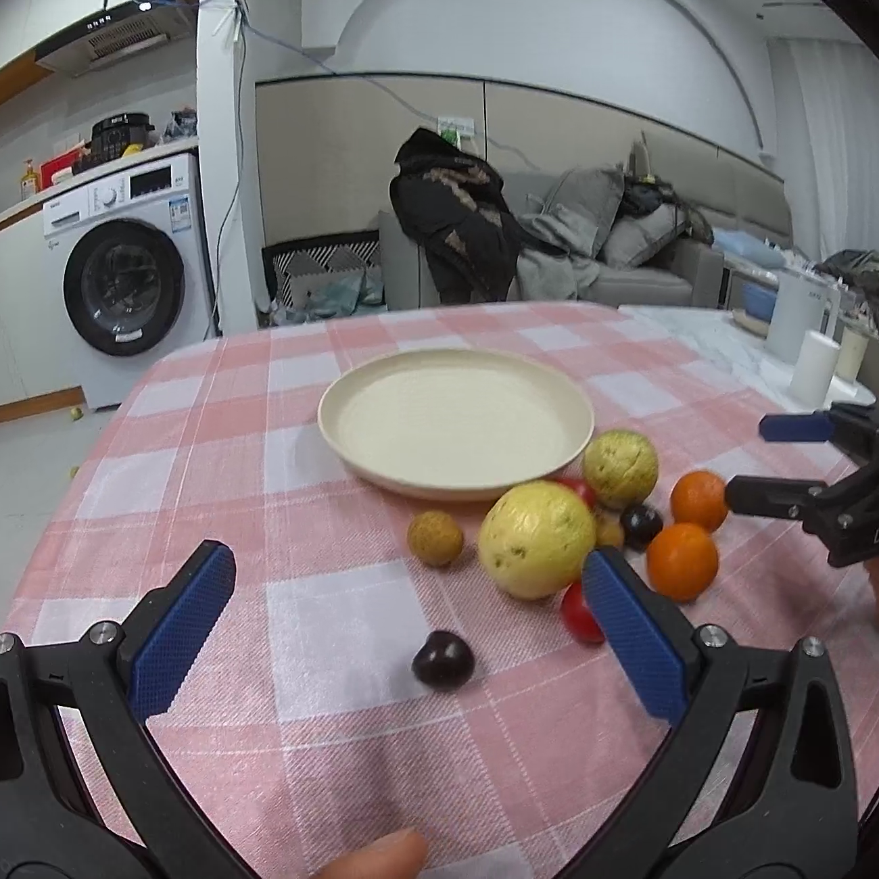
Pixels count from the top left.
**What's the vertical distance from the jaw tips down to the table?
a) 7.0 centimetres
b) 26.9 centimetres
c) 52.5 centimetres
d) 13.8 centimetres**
a)

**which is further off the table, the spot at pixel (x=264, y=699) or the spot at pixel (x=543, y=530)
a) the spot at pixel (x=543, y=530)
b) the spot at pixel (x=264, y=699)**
a)

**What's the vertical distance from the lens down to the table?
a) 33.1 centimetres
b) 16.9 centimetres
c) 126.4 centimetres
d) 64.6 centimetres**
b)

